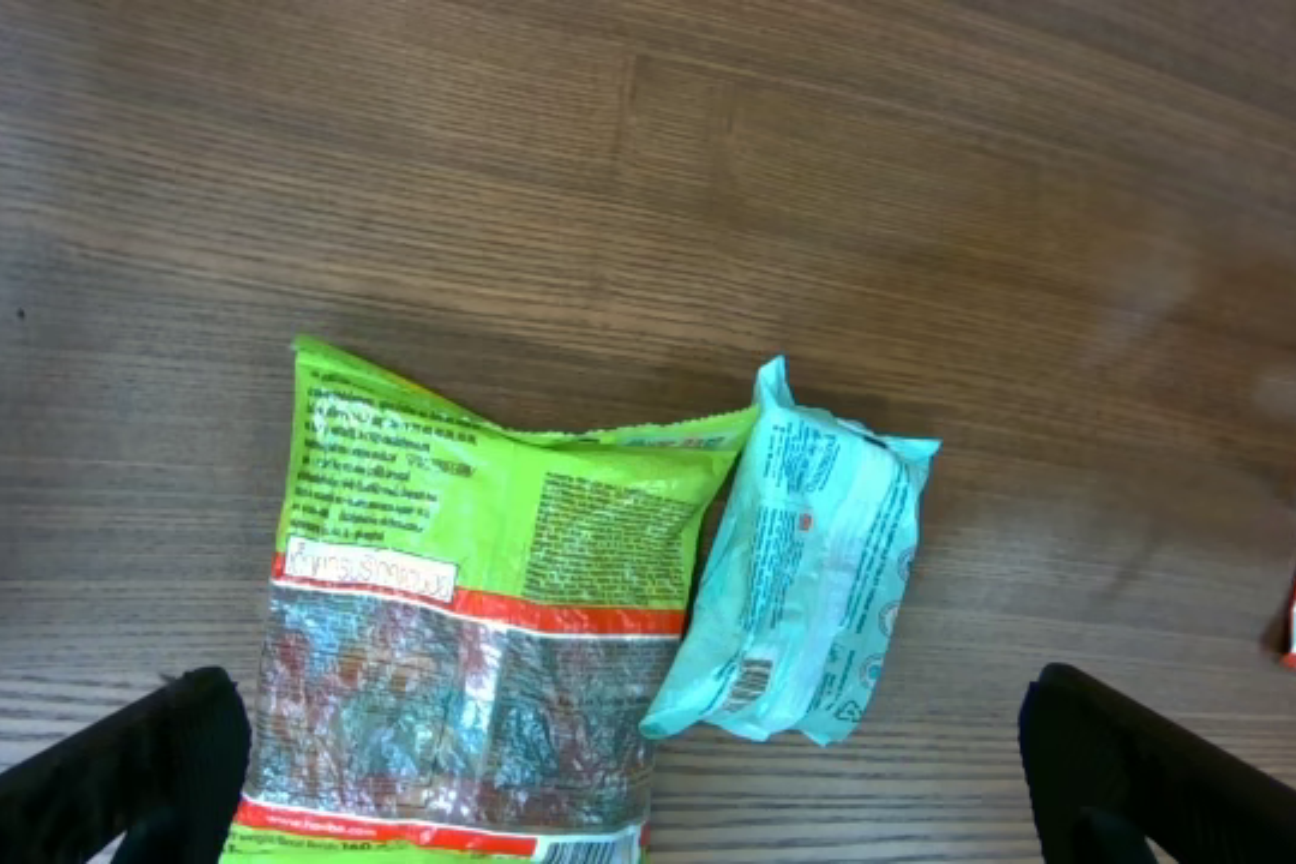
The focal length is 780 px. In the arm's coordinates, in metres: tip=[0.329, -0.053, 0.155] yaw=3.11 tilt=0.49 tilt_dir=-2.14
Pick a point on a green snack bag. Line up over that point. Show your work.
Green snack bag: at (483, 553)
Going straight down, the gripper lands at: (509, 531)
Error right in the image ≈ -0.007 m
Error up in the image ≈ -0.006 m
Image right, in the arm's axes = (cos(yaw), sin(yaw)) = (cos(3.11), sin(3.11)) = (-1.000, 0.032)
Image up, in the arm's axes = (-sin(yaw), cos(yaw)) = (-0.032, -1.000)
Move = error right * image right + error up * image up = -0.007 * (-1.000, 0.032) + (-0.006) * (-0.032, -1.000) = (0.007, 0.006) m
Goal = tip + move = (0.329, -0.053) + (0.007, 0.006) = (0.336, -0.047) m
Distance to move = sqrt(0.007^2 + 0.006^2) = 0.009 m
Lined up already (within 0.02 m)? 0.009 < 0.02, so yes
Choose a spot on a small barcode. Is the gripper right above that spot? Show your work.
Small barcode: at (757, 670)
Going straight down, the gripper lands at: (509, 531)
Error right in the image ≈ 0.077 m
Error up in the image ≈ -0.046 m
Image right, in the arm's axes = (cos(yaw), sin(yaw)) = (cos(3.11), sin(3.11)) = (-1.000, 0.032)
Image up, in the arm's axes = (-sin(yaw), cos(yaw)) = (-0.032, -1.000)
Move = error right * image right + error up * image up = 0.077 * (-1.000, 0.032) + (-0.046) * (-0.032, -1.000) = (-0.076, 0.048) m
Goal = tip + move = (0.329, -0.053) + (-0.076, 0.048) = (0.253, -0.005) m
Distance to move = sqrt((-0.076)^2 + 0.048^2) = 0.090 m
Lined up (within 0.02 m)? 0.090 >= 0.02, so no
